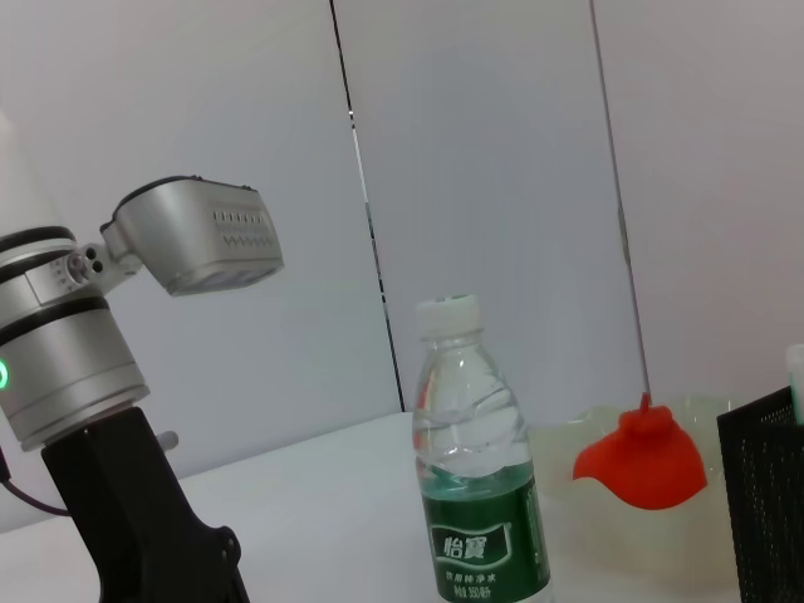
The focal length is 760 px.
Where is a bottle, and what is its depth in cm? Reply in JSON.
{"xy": [478, 501], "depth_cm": 37.4}
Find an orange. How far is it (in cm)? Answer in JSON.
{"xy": [647, 460], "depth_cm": 50.1}
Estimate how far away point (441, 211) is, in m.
0.862
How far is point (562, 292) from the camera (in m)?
0.732
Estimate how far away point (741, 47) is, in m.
0.540
